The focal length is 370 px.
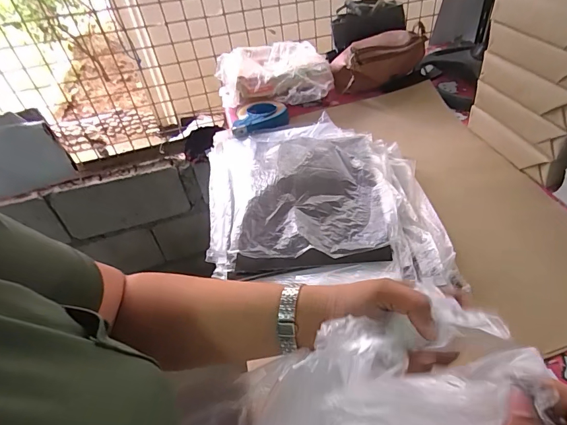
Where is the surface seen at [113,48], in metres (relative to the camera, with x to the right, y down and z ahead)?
(-0.464, -0.454, 1.076)

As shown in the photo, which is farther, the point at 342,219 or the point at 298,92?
the point at 298,92

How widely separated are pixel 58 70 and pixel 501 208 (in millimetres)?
1156

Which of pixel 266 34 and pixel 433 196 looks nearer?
pixel 433 196

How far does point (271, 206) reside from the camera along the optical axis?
658 millimetres

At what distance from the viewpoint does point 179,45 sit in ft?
3.639

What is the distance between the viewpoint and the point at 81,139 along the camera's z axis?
1189 mm

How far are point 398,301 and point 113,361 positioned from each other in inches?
7.79

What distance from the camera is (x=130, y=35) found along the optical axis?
3.482 ft

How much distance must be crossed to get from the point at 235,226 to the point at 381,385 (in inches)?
17.31

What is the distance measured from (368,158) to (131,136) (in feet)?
2.770

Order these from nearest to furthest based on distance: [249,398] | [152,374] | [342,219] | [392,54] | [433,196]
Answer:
[152,374] → [249,398] → [342,219] → [433,196] → [392,54]

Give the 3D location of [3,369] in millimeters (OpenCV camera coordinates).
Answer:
(-136, 77, 197)

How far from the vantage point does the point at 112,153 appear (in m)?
1.251

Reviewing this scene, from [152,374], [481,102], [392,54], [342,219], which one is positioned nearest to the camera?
[152,374]

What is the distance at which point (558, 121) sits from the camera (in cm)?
62.8

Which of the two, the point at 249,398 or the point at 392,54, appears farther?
the point at 392,54

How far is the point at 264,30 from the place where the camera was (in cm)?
114.1

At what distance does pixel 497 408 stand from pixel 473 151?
70.0 centimetres

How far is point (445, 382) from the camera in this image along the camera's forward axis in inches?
9.03

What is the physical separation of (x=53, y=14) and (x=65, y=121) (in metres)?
0.277

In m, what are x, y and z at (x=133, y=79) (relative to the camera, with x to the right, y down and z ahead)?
(-0.437, -0.391, 1.137)

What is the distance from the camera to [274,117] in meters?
0.912
